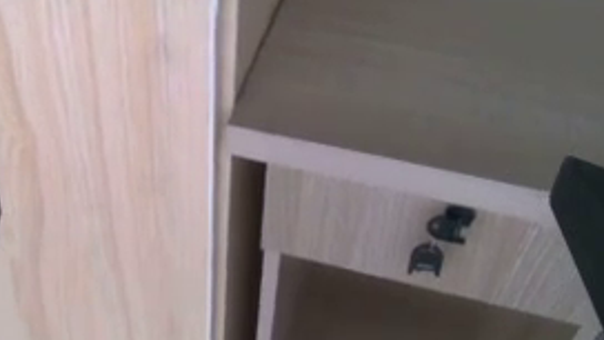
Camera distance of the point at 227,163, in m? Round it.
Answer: 0.55 m
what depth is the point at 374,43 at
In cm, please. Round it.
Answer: 61 cm
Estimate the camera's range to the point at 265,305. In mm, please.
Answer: 717 mm
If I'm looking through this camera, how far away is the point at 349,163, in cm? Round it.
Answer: 52 cm
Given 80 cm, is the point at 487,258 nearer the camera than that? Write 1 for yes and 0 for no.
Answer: 1
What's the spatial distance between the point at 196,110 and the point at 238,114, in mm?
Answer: 34 mm
